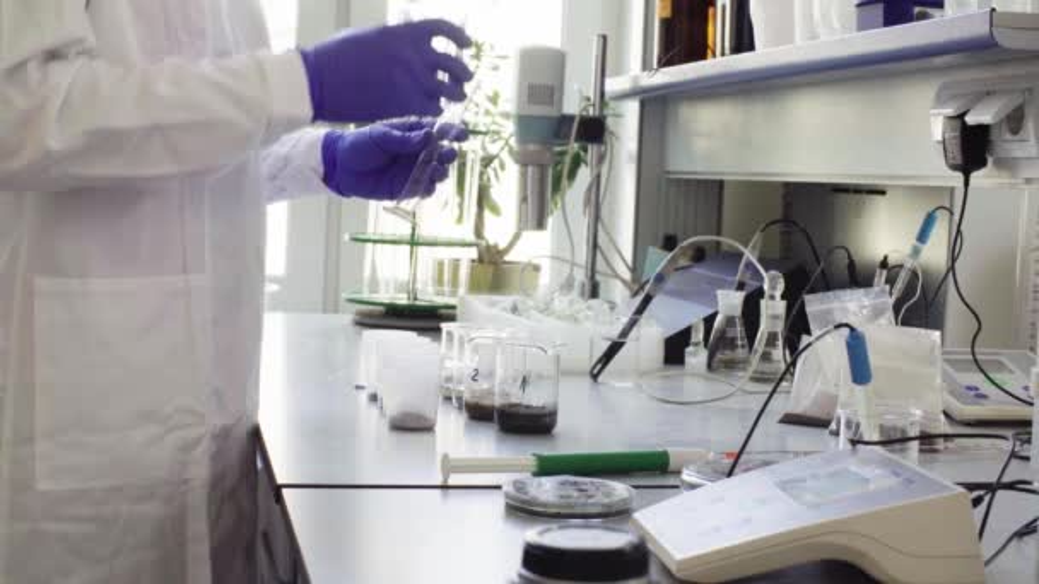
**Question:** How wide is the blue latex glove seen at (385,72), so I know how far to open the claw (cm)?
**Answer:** Around 9.3 cm across.

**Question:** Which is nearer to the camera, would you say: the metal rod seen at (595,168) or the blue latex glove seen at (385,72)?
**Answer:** The closer one is the blue latex glove.

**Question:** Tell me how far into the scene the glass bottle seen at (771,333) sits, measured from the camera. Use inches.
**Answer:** That's 96.2 in.

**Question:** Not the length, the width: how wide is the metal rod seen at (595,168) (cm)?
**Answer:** 1.5 cm or so.

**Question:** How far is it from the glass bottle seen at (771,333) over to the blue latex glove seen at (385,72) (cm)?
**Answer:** The distance is about 60.3 cm.

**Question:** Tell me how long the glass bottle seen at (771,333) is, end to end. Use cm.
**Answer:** 13.0 cm end to end.

